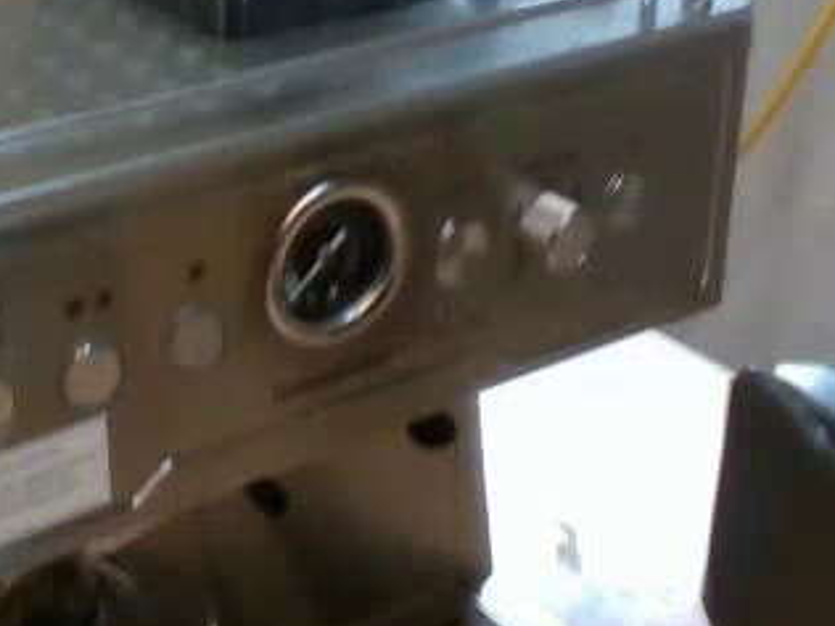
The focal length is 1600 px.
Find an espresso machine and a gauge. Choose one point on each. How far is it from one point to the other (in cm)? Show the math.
Espresso machine: pixel (125, 204), depth ≈ 37.0 cm
Gauge: pixel (336, 268), depth ≈ 41.7 cm
Gap in the image plane ≈ 5.6 cm
Depth gap = 41.7 - 37.0 = 4.7 cm
Total distance = √(gap in the image plane² + depth gap²) = √(5.6² + 4.7²) = 7.3 cm
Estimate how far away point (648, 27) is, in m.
0.45
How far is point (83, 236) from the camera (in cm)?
36.6
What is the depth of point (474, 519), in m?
0.64
